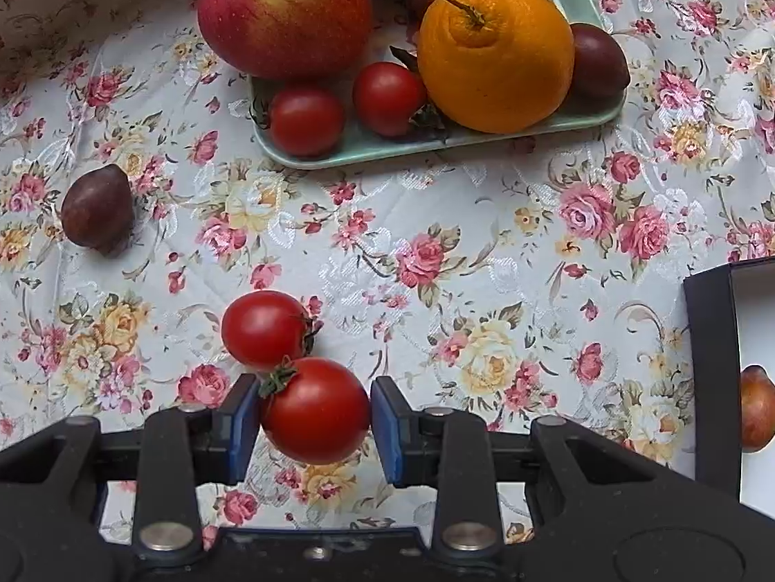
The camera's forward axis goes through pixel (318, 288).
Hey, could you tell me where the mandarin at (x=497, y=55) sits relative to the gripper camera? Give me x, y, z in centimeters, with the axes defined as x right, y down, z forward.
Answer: [6.4, -7.5, 17.0]
